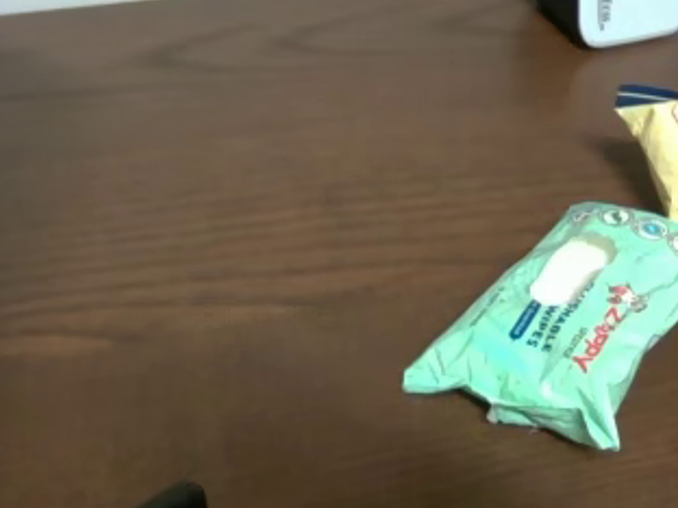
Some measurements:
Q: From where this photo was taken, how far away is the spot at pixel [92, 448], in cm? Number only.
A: 26.8
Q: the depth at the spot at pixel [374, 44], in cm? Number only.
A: 48.4
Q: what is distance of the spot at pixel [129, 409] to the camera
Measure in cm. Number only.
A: 27.9
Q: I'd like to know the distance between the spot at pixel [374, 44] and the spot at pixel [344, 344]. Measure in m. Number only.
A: 0.265
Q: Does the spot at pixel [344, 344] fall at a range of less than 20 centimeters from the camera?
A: No
